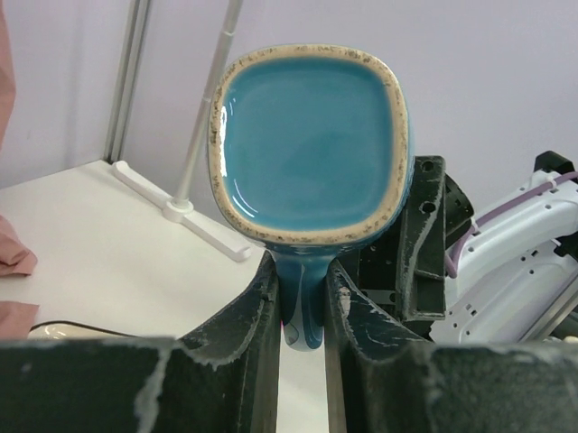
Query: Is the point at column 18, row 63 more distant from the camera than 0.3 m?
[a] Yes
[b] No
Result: a
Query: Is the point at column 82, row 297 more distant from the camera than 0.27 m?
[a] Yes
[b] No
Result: a
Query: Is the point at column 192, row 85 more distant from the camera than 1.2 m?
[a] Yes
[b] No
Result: b
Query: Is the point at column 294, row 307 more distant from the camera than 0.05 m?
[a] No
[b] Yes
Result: b
